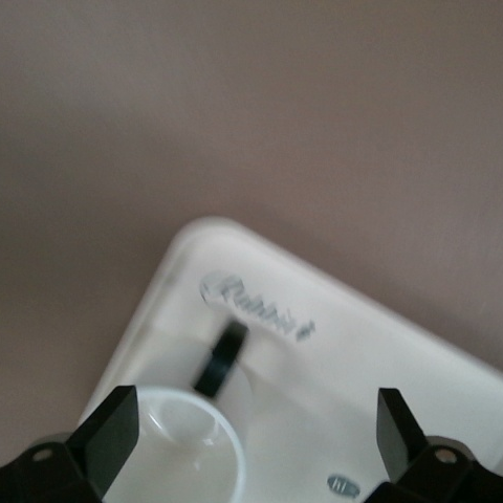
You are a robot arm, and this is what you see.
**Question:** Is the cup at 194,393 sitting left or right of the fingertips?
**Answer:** left

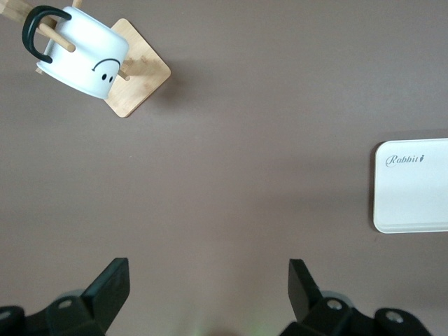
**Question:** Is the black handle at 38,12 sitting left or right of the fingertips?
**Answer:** left

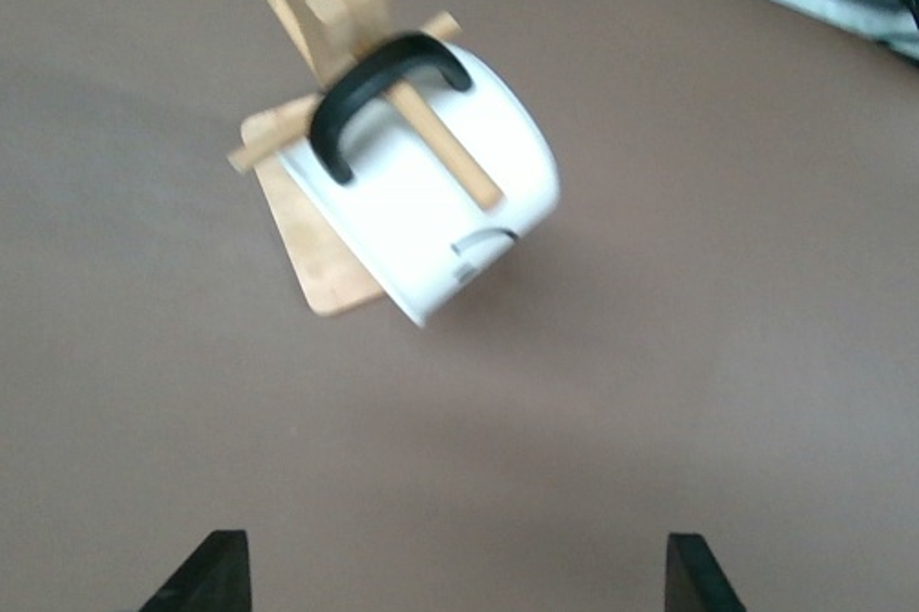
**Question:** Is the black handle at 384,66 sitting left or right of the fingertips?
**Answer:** left

